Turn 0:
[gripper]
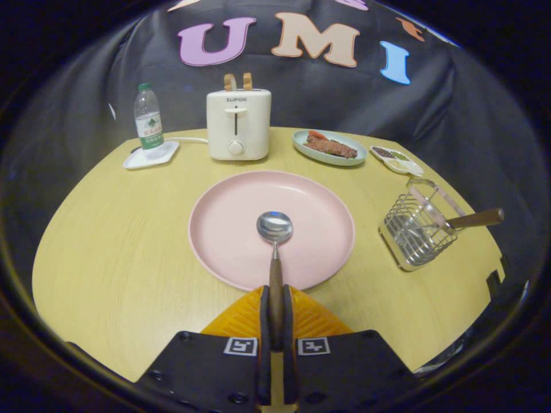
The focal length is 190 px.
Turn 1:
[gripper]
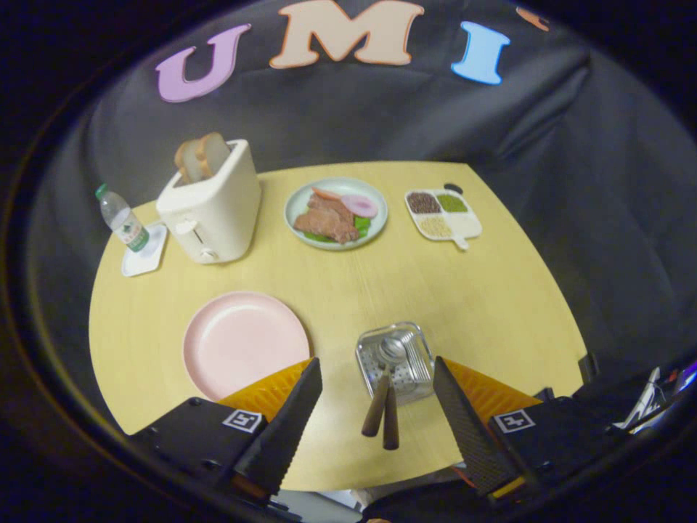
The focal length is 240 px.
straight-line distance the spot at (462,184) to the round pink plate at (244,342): 688 mm
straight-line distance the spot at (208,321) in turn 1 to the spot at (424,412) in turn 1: 363 mm
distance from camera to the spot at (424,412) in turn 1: 262 mm
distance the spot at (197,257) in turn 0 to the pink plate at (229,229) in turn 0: 65 mm
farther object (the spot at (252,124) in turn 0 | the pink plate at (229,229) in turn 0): the spot at (252,124) in turn 0
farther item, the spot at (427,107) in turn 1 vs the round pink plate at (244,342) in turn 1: the spot at (427,107) in turn 1
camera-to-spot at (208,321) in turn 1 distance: 324 mm
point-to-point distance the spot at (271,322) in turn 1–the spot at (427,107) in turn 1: 727 mm
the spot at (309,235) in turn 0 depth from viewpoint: 234 mm
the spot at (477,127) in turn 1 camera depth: 563 mm
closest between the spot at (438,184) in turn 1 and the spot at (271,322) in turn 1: the spot at (271,322) in turn 1
